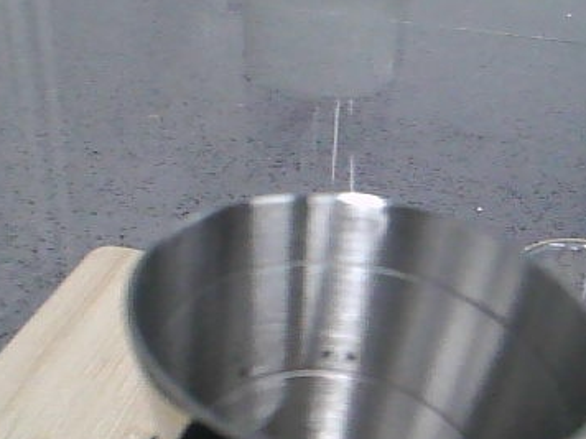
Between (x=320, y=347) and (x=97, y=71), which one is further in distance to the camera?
(x=97, y=71)

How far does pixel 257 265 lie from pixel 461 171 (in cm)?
38.4

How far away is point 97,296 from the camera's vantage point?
314 millimetres

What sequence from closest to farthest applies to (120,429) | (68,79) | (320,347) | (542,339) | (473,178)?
(542,339), (320,347), (120,429), (473,178), (68,79)

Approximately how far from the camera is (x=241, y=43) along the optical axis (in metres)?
0.660

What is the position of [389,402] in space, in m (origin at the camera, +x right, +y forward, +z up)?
(0.013, 0.106, -0.024)

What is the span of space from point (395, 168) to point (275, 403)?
0.371 meters

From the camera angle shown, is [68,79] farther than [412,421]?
Yes

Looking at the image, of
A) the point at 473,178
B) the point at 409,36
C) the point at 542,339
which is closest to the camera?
the point at 542,339

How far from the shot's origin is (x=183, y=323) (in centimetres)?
9.2

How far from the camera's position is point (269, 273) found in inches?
4.05

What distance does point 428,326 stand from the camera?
0.324 feet

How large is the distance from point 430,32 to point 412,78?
130 millimetres

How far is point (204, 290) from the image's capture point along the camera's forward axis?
9.5cm

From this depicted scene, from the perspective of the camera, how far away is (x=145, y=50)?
0.631m

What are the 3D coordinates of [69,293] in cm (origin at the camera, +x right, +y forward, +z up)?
(-8.5, 31.6, -2.8)

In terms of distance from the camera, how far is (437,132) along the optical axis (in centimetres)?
51.9

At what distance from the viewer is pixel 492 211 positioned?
43.0cm

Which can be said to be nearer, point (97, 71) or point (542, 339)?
point (542, 339)

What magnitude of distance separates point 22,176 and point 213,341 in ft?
1.204

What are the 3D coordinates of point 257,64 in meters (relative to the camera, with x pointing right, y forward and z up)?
(-0.027, 0.615, 0.117)
